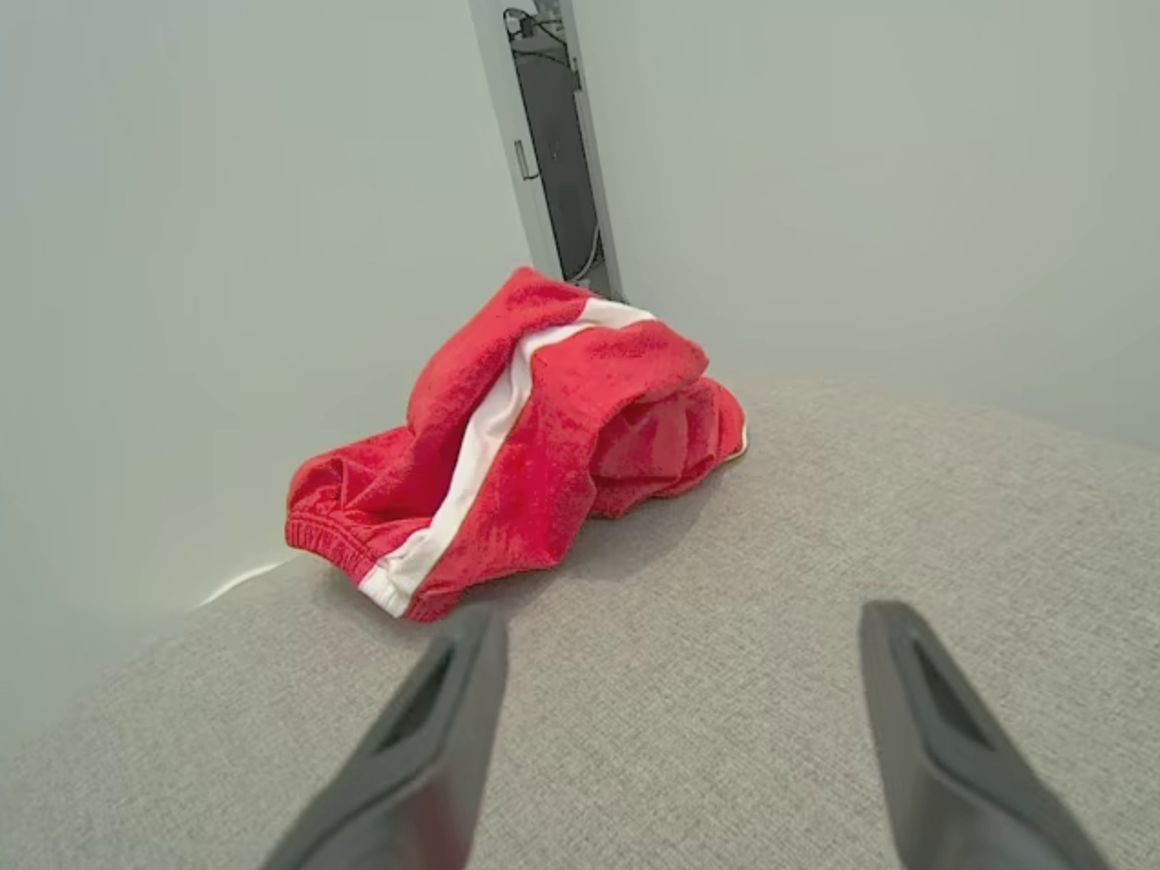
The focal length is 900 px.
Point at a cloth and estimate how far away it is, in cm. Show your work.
Position in the image: (571, 422)
Opposite edges: (369, 596), (668, 326)
Span in the image = √((668 - 369)² + (596 - 326)²) = 403 px
Actual span ≈ 16.7 cm
Depth = focal length · actual span / span in the image = 900 · 16.7 / 403 = 37.3 cm
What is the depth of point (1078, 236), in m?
0.660
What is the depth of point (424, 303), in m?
0.835
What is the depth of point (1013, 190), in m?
0.683
